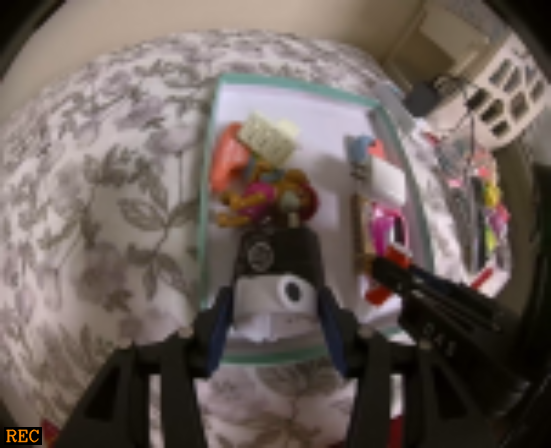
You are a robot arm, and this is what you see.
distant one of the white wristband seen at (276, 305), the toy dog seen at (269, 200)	The toy dog.
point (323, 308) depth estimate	10 cm.
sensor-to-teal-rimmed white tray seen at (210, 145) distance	17 cm.
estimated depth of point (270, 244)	15 cm.
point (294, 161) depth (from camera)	21 cm.
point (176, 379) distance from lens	5 cm.
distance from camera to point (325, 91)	23 cm.
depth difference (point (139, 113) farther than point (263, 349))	4 cm.
